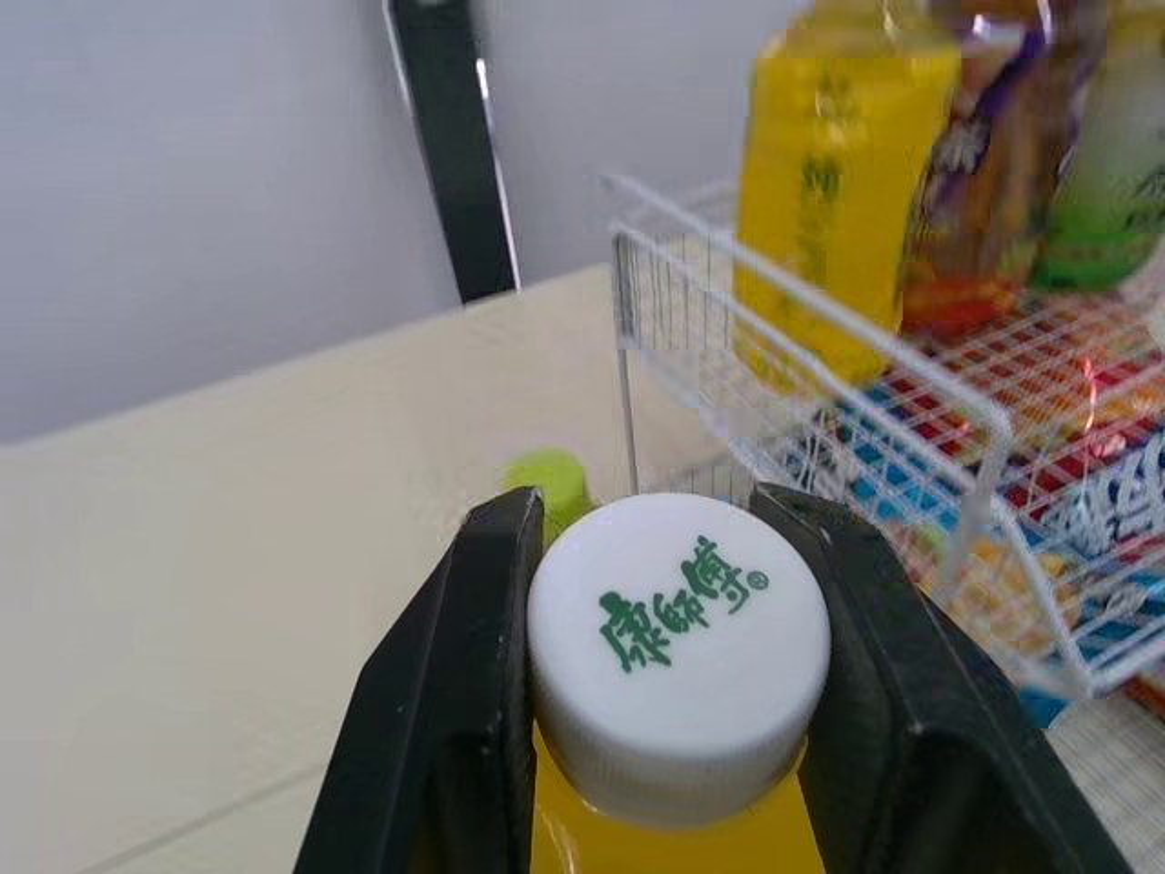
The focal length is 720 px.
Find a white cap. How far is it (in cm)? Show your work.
Location: (681, 623)
Edge pixels: (678, 496), (678, 825)
Apparent span = 825 − 496 = 329 px
Actual span ≈ 3.4 cm
Depth = focal length × actual span / apparent span = 720 × 3.4 / 329 = 7.4 cm
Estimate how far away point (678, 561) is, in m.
0.08
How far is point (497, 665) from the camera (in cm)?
6.2
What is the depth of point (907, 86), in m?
0.20
